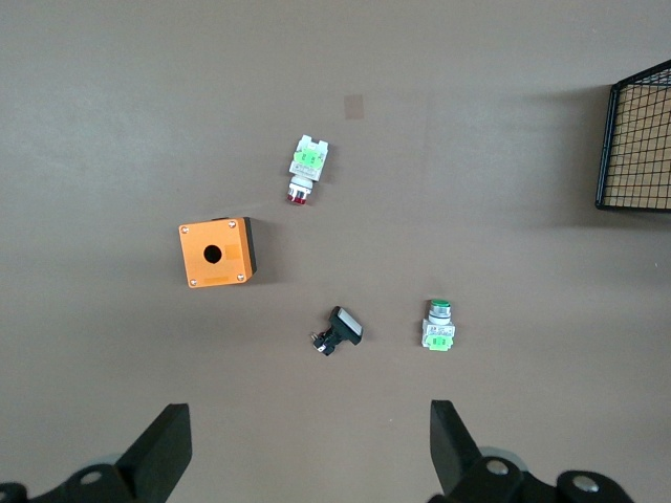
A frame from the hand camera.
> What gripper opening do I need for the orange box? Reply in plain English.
Side to side, the width of the orange box is about 3.3 inches.
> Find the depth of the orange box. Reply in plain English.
The orange box appears at a camera distance of 19.3 inches.
